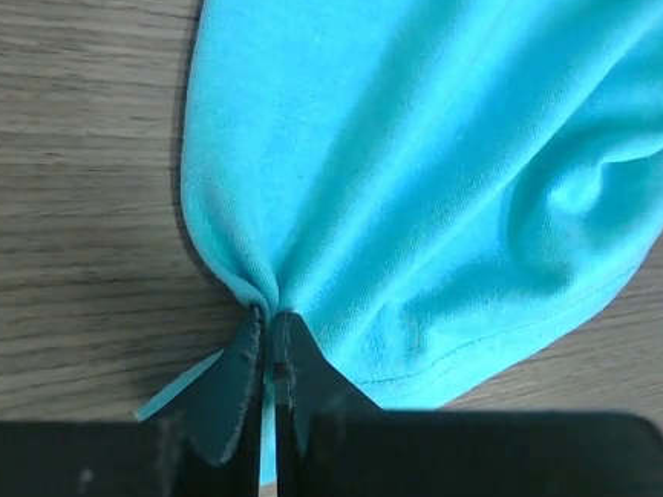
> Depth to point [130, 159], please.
12.8 centimeters from the camera.
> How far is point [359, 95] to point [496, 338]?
8.1 centimeters or so.
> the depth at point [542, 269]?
The camera is 17.5 centimeters from point [542, 269].
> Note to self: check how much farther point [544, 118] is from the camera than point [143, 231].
3.5 centimeters behind.
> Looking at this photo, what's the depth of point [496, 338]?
Close to 17.7 centimeters.
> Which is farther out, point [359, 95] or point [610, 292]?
My answer is point [610, 292].
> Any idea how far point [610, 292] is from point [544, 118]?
Best guess: 5.9 centimeters.
